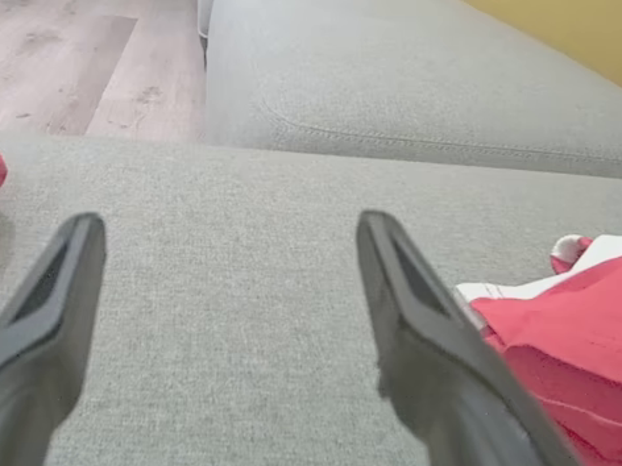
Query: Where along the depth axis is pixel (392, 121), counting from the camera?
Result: I'd say 680 mm.
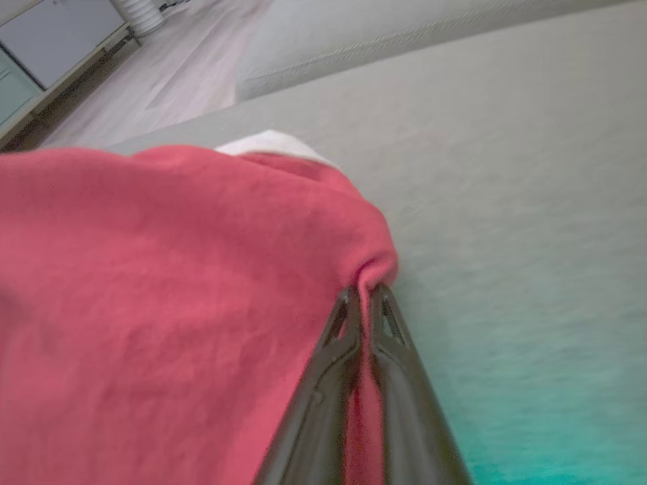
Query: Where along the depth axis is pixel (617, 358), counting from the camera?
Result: I'd say 80 mm.
